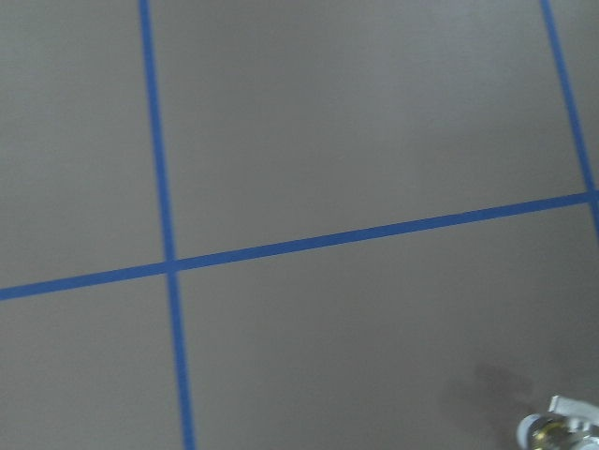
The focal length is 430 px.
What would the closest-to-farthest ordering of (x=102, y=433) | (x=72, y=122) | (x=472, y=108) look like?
1. (x=102, y=433)
2. (x=72, y=122)
3. (x=472, y=108)

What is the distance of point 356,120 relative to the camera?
0.414 metres

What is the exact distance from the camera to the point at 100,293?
1.215ft

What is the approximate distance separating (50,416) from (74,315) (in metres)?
0.082

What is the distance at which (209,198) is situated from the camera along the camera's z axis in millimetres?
391

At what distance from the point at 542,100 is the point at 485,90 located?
2.36 inches

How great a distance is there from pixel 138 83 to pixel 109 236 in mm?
143

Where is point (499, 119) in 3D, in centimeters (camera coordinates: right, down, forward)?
(19.7, -10.6, 42.7)

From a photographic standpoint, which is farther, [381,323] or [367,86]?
[367,86]

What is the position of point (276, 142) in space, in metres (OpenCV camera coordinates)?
(-0.021, -0.078, 0.404)

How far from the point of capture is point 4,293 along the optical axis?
363 mm

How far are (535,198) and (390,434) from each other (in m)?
0.258

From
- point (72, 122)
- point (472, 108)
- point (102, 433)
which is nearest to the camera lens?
point (102, 433)

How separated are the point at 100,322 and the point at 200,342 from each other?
8.6 cm

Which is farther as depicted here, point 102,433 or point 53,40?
point 53,40

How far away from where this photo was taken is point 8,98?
0.389 meters

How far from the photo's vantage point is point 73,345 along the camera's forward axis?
36.2 cm

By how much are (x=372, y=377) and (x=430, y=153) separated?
213mm

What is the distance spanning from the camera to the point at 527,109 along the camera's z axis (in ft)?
1.416

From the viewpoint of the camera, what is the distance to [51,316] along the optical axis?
0.364 m

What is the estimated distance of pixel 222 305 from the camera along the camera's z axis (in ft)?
1.239

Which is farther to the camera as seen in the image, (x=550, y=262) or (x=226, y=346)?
(x=550, y=262)

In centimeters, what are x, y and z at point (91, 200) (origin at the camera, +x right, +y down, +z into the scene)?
(-18.3, -2.3, 38.1)
